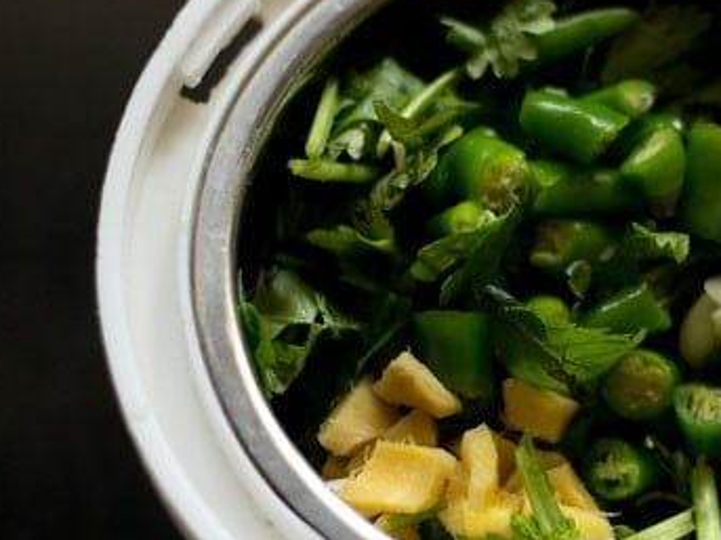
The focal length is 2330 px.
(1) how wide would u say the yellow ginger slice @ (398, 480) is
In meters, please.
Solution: 0.008m
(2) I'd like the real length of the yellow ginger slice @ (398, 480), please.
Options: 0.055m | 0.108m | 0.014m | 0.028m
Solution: 0.014m
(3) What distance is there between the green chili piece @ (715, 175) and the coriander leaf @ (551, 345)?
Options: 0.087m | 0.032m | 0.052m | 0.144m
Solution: 0.032m
